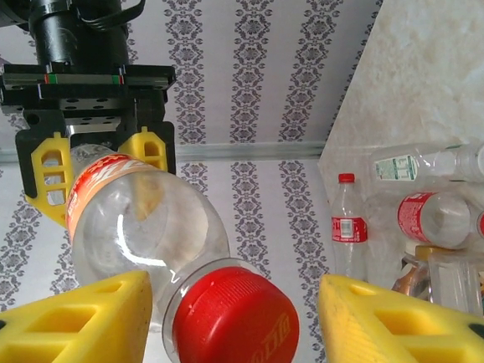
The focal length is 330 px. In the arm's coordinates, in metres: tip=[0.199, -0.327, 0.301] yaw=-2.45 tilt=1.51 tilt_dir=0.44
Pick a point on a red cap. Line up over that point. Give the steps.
Red cap: pixel (235, 321)
Going straight down, the gripper lands at: (235, 290)
Error right in the image ≈ 0.019 m
Error up in the image ≈ 0.005 m (measured parallel to the ground, though from here the point appears below the landing spot)
Image right, in the arm's axes = (cos(yaw), sin(yaw)) = (cos(-2.45), sin(-2.45)) = (-0.770, -0.638)
Image up, in the arm's axes = (-sin(yaw), cos(yaw)) = (0.638, -0.770)
Move = error right × image right + error up × image up = 0.019 × (-0.770, -0.638) + 0.005 × (0.638, -0.770) = (-0.011, -0.016) m
Target = tip + move = (0.199, -0.327) + (-0.011, -0.016) = (0.188, -0.343) m
Distance to move = √((-0.011)² + (-0.016)²) = 0.019 m
Lined up already (within 0.02 m)? 0.019 < 0.02, so yes
